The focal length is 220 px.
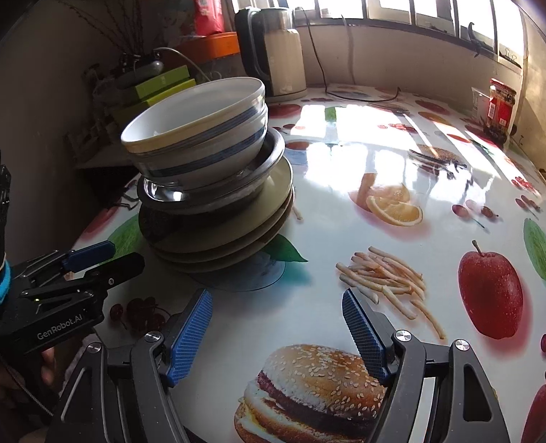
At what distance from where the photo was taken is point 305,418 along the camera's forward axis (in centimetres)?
8.3

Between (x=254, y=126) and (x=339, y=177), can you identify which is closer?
(x=254, y=126)

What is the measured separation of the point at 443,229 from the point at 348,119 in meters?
0.250

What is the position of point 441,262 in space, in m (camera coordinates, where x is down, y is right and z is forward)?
(0.030, 0.130, 0.132)

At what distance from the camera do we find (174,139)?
0.339 ft

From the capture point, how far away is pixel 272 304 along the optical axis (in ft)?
0.455

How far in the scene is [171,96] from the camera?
0.545ft

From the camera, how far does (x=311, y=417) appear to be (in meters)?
0.082

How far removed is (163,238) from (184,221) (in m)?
0.022

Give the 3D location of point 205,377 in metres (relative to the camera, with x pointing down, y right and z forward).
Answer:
(0.097, -0.043, 0.108)

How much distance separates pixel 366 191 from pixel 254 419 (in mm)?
205

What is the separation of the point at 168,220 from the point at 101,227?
0.573ft

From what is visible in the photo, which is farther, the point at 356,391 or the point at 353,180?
the point at 353,180

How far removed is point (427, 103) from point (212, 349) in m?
0.641

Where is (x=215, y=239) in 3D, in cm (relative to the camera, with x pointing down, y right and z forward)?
(1.2, -4.0, 14.7)

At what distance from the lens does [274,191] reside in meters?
0.171

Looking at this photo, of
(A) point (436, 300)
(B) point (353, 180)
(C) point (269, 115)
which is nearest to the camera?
(A) point (436, 300)

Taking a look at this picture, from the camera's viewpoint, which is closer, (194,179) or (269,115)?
(194,179)

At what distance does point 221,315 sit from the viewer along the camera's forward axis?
0.138m

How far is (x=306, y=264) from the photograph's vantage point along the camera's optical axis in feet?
0.513

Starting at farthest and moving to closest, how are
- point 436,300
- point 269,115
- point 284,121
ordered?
point 269,115
point 284,121
point 436,300

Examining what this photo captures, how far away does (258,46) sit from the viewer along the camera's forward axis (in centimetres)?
35.1

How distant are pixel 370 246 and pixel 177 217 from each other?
157mm
